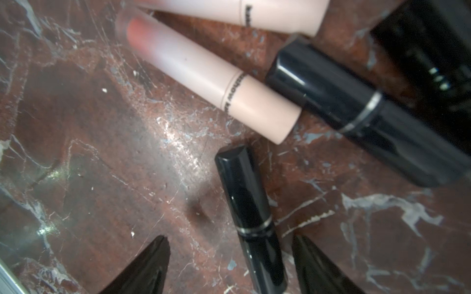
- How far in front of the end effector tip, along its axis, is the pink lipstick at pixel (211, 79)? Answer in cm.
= 1.4
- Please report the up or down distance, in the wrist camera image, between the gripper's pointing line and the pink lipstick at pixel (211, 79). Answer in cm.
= up 8.1
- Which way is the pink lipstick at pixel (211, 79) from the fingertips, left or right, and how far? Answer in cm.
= left 0.9
